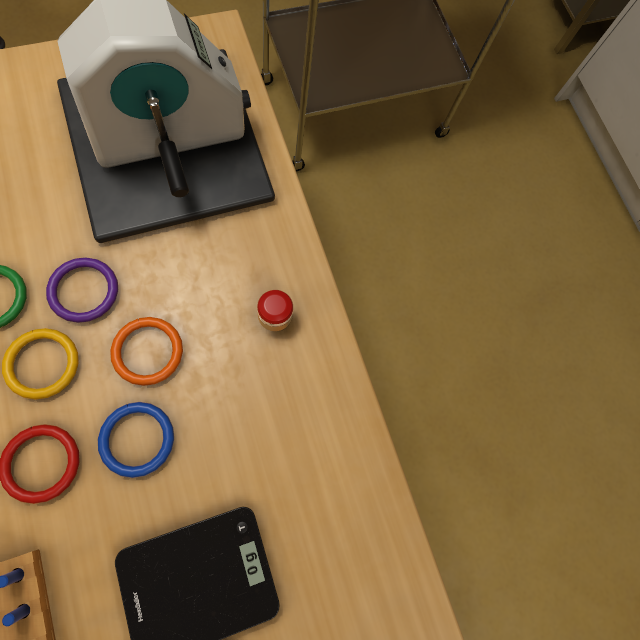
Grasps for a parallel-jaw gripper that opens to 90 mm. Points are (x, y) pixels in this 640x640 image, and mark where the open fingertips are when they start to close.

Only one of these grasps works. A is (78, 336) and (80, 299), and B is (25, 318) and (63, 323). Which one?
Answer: A

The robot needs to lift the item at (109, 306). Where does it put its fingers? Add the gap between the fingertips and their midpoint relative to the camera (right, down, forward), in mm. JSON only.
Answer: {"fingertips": [[50, 319], [70, 302]], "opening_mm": 43, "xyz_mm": [-451, -16, 877]}

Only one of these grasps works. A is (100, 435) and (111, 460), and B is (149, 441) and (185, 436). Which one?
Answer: B

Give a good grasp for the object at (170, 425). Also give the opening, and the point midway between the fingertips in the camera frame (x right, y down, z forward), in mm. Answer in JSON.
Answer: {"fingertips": [[142, 421], [150, 396]], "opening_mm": 43, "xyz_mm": [-291, 149, 845]}

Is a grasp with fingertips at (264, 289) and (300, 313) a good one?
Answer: Yes

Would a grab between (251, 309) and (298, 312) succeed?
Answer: Yes

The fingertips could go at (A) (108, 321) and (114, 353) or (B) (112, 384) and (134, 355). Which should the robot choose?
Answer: B

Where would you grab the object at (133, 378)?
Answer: [[115, 381], [134, 363]]

